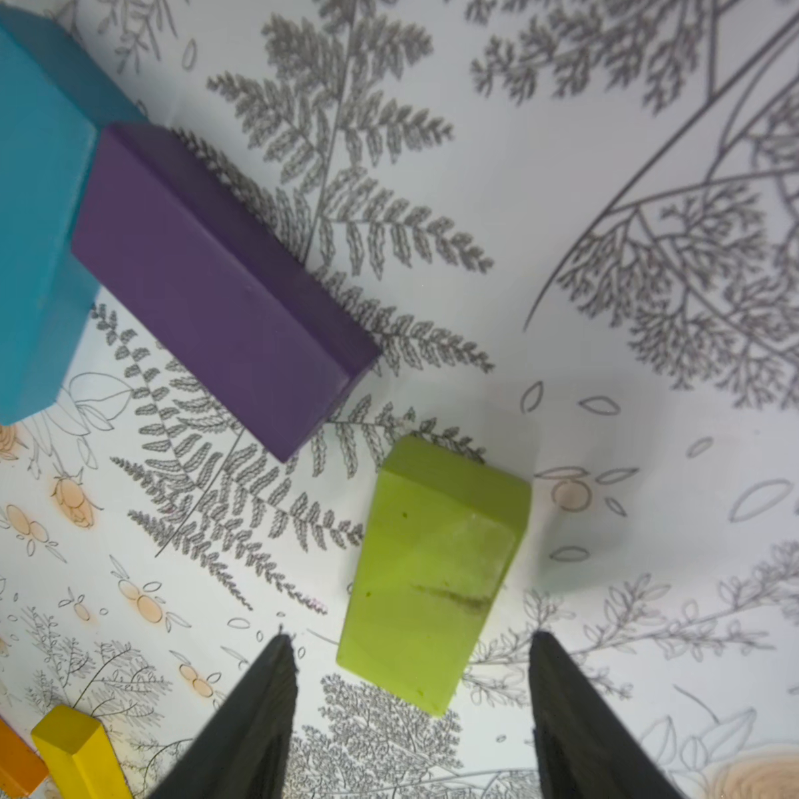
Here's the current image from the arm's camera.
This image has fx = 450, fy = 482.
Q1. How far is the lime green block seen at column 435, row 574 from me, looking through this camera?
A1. 3.7 in

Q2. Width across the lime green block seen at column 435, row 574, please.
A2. 1.2 in

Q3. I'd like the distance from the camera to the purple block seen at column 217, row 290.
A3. 3.3 in

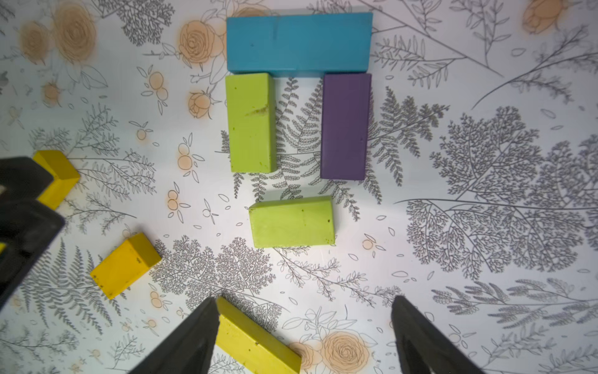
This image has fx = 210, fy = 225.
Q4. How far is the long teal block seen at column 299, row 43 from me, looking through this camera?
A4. 5.0 in

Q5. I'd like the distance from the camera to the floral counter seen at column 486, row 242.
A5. 5.6 in

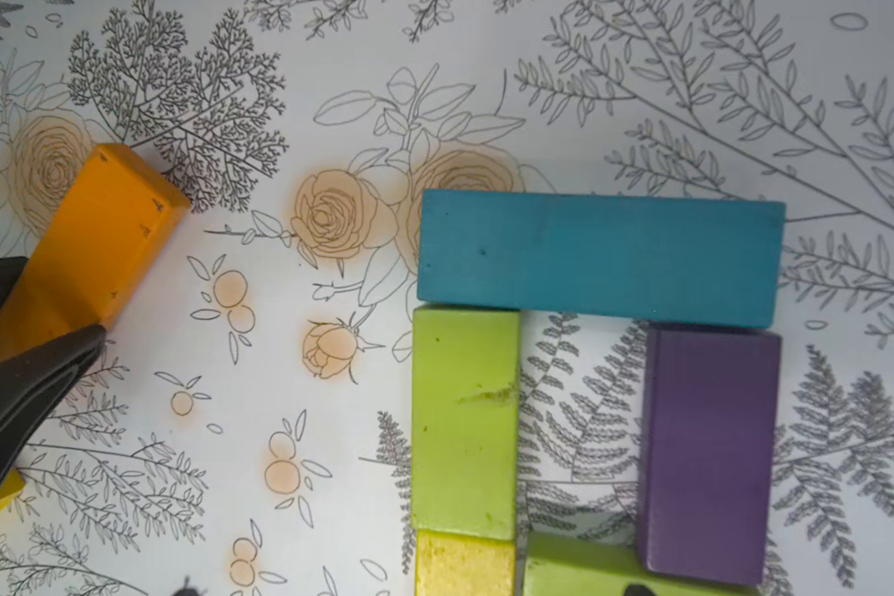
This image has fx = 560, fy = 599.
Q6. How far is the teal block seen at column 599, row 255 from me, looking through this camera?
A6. 5.6 in

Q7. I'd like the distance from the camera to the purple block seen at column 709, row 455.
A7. 5.5 in

